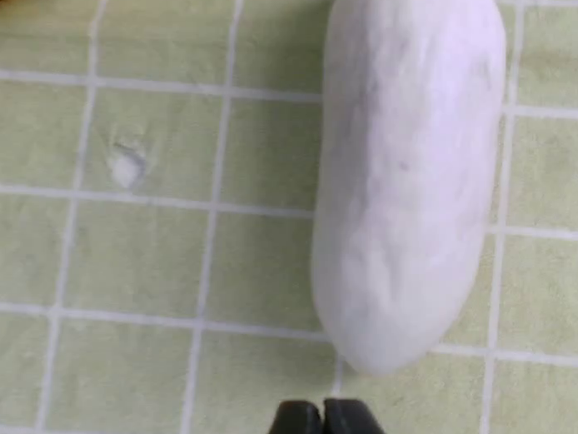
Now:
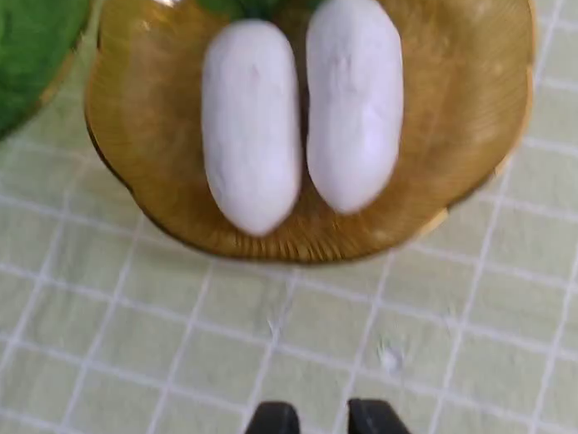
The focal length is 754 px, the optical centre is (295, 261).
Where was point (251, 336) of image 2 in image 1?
out of view
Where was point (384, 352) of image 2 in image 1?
[115, 160]
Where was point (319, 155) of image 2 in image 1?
out of view
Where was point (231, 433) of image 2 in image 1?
out of view
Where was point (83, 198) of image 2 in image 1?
out of view
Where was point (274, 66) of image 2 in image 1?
out of view
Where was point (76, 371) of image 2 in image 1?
out of view
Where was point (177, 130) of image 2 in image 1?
out of view
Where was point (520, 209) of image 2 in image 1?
out of view
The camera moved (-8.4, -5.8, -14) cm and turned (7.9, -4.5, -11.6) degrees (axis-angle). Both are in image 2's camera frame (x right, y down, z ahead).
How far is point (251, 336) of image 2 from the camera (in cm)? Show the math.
In image 1: out of view, so can't triangulate
Depth by eye ≈ 41.6 cm
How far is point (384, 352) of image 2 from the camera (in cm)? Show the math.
In image 1: (115, 160)
Lens distortion: small
Without the rotation = (115, 160) rotated by (-7.9, 4.5, 11.6) degrees = (191, 237)
Shift in x = 191 − 384 = -193 px
Pixels from centre = 191 − 295 = -104 px
Depth = (focal length × move right − pixels from centre × move ahead) / shift = (754 × (-8.4) − (-104) × (-14)) / (-193) = (-6333.6 − 1456) / (-193) = -7789.6 / (-193) = 40.4 cm
